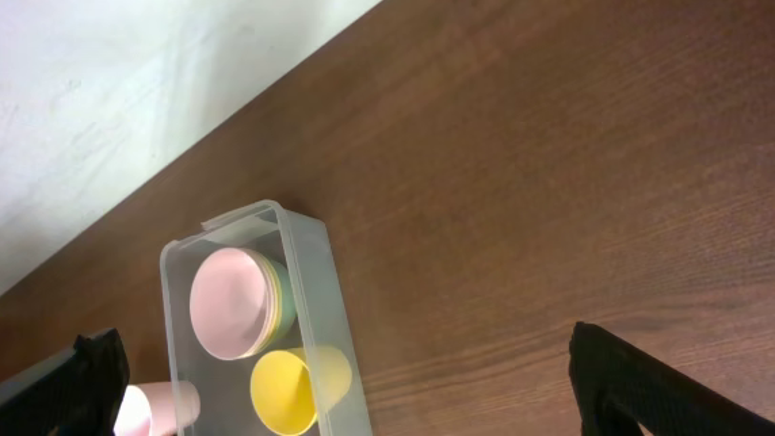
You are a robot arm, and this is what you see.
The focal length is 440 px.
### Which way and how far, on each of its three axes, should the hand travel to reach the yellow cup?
Left: 5.3 cm, then down: 27.9 cm, then forward: 22.0 cm

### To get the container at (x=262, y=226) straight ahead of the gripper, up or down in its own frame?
Down

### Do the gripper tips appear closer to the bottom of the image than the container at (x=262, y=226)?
Yes

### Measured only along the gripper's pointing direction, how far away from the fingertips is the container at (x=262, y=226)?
Approx. 35.7 cm

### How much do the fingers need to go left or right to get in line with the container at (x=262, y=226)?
Left: 8.7 cm

